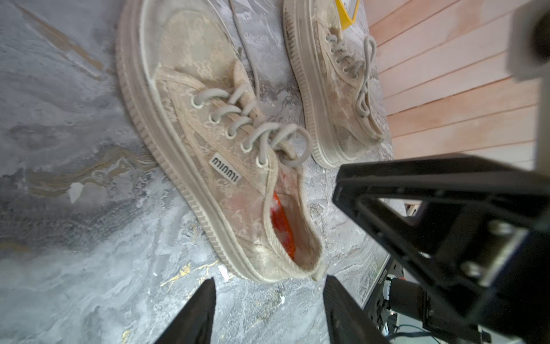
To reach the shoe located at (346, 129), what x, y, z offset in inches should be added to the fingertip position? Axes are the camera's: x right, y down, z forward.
3.9, -4.2, 6.0
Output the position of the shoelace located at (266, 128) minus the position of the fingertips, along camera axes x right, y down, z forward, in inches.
-0.1, -3.2, 1.7
